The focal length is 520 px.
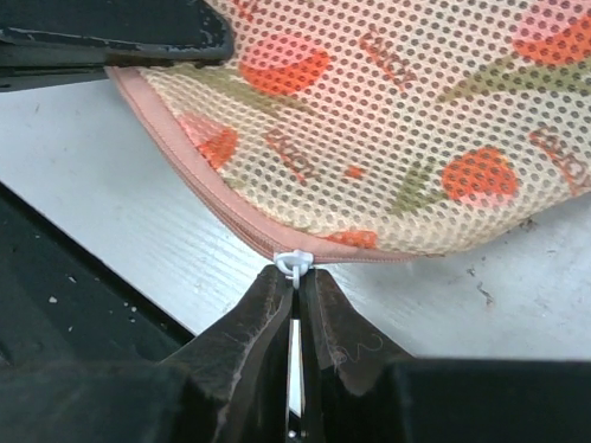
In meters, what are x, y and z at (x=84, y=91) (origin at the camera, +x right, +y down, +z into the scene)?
(-0.101, -0.063, 0.248)

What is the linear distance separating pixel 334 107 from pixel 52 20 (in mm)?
84

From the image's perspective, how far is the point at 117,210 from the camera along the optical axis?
0.772ft

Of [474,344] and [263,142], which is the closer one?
[263,142]

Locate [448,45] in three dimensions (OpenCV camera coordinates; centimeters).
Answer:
(4.5, -5.2, 15.1)

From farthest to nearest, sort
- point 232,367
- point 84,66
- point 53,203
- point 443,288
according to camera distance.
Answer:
1. point 53,203
2. point 443,288
3. point 84,66
4. point 232,367

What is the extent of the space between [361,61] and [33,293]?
0.190 meters

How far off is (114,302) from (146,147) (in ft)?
0.234

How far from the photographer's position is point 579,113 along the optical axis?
139 millimetres

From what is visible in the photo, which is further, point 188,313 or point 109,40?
point 188,313

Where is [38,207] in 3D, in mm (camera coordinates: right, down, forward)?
(-125, -7, 251)

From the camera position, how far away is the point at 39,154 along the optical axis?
254mm

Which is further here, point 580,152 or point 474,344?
point 474,344

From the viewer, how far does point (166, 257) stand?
22.5 centimetres

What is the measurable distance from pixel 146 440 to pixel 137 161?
8.41 inches

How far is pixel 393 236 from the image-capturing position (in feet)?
0.475

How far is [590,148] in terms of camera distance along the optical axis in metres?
0.138

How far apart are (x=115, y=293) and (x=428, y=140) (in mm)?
156

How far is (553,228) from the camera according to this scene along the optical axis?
6.84 inches

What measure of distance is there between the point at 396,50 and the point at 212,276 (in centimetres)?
11.7

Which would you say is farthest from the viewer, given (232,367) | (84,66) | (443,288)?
(443,288)

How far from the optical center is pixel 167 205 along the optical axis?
22.7cm

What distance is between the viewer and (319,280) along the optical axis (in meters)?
0.129
